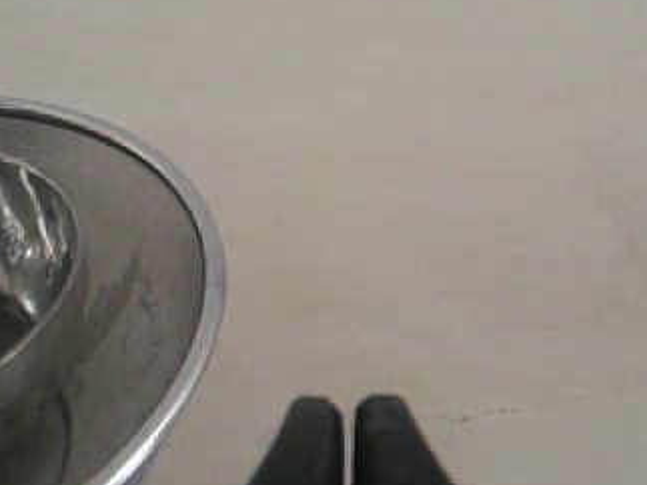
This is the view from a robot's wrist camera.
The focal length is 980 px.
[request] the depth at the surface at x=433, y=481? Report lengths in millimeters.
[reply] 95
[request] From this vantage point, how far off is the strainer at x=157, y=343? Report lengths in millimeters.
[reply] 300
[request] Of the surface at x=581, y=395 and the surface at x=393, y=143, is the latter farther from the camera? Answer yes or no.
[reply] yes
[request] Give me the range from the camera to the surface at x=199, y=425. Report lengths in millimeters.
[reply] 329
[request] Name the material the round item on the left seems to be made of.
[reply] Shiny metal, likely stainless steel
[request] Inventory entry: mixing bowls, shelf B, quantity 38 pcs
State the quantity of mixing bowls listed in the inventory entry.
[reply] The entry lists 38 pcs of mixing bowls.
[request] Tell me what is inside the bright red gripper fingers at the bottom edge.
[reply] The gripper fingers are black, not red, and nothing is visible between them.
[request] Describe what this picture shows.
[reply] A round silver mesh strainer with a smaller shiny metal bowl inside it sits at the left on a pale surface, with two dark gripper fingertips at the bottom.
